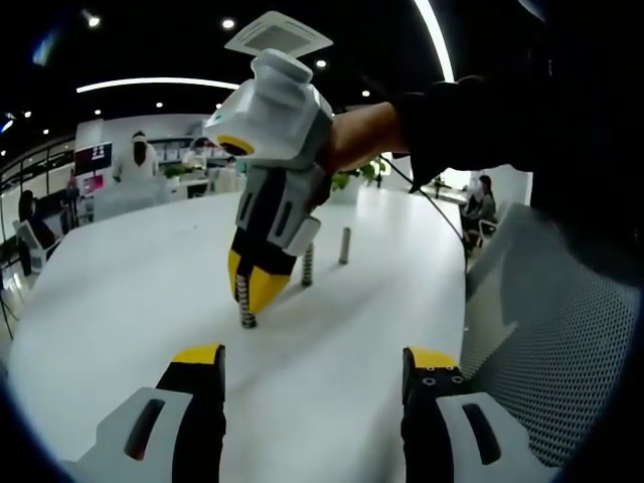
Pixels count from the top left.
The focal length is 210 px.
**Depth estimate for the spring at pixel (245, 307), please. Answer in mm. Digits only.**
184

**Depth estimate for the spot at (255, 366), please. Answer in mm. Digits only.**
150

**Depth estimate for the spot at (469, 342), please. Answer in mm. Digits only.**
200

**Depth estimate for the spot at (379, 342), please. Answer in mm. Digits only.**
185

